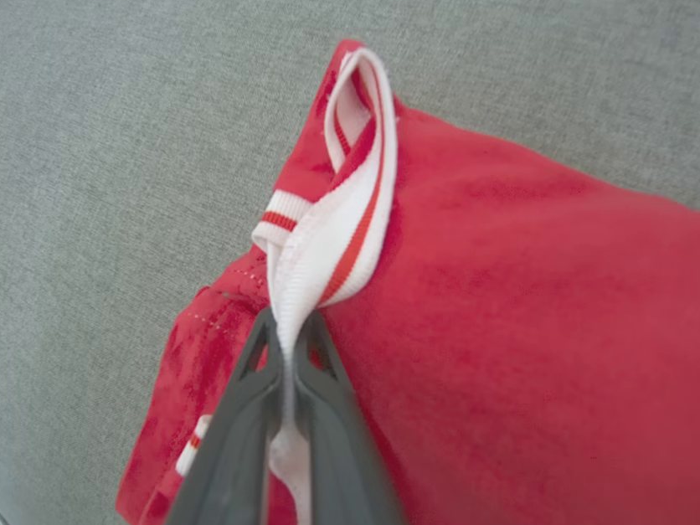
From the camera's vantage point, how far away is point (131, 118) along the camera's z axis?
0.18 m

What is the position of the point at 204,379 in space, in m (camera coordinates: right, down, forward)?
(-0.048, 0.039, 0.129)

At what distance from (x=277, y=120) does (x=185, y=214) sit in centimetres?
5.1

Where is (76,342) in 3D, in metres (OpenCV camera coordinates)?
(-0.120, 0.034, 0.165)

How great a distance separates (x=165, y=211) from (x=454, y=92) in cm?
11.6

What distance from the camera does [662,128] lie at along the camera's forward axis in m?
0.13

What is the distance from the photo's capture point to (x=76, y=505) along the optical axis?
0.15 meters

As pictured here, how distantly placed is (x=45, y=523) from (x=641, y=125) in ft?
0.87

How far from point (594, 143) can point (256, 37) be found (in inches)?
5.15

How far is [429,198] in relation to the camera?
4.84 inches

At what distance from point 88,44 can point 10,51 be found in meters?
0.07

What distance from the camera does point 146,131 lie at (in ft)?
0.58

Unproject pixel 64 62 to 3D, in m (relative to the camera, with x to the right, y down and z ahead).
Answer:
(-0.149, -0.106, 0.209)

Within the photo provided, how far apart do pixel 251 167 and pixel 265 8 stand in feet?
0.24

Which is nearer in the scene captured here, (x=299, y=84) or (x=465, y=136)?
(x=465, y=136)

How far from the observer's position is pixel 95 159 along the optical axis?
0.18 meters

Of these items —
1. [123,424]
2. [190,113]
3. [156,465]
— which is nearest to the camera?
[156,465]

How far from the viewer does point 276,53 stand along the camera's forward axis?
169 millimetres

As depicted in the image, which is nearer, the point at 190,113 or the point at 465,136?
the point at 465,136

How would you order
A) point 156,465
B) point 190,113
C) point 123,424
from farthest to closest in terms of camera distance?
point 190,113 → point 123,424 → point 156,465

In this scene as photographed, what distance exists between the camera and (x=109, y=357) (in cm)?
15.8

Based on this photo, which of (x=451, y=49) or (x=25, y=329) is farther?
(x=25, y=329)

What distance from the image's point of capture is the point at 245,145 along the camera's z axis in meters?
0.16
